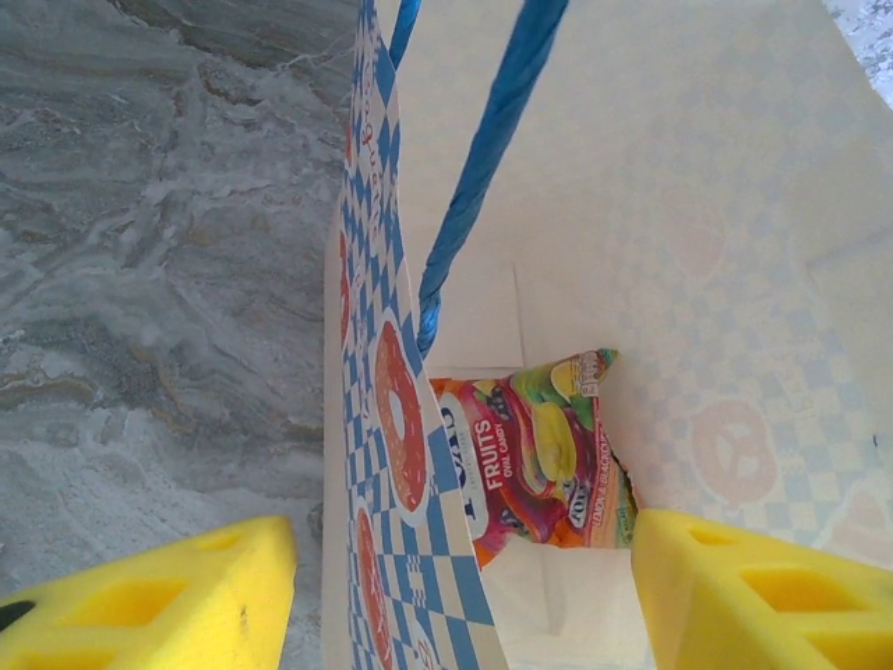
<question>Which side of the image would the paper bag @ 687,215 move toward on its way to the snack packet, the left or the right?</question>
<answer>left</answer>
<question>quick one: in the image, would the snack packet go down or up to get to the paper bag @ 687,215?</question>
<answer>up</answer>
